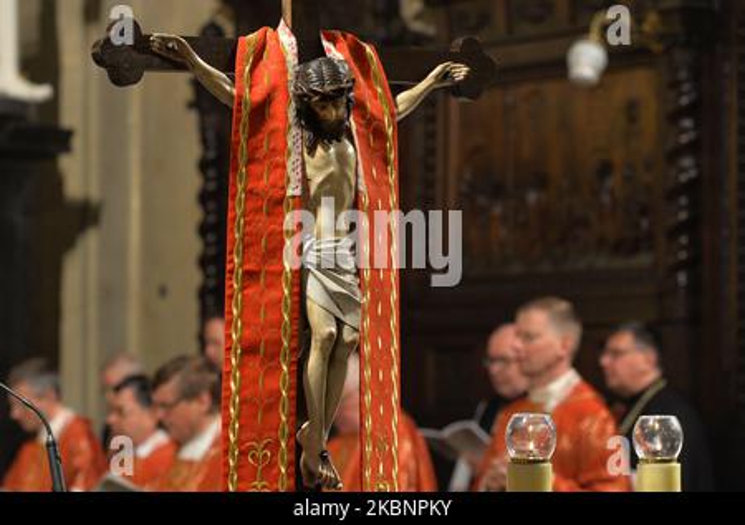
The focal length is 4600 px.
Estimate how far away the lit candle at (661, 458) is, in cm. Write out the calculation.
Edges: (658, 415), (658, 491)
Physical size ~ 15.8 cm
Size in pixels = 491 - 415 = 76 px
Distance = focal length * physical size / size in pixels = 4600 * 15.8 / 76 = 956.3 cm
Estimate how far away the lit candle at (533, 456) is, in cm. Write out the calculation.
Edges: (530, 413), (530, 491)
Physical size ~ 15.9 cm
Size in pixels = 491 - 413 = 78 px
Distance = focal length * physical size / size in pixels = 4600 * 15.9 / 78 = 937.7 cm
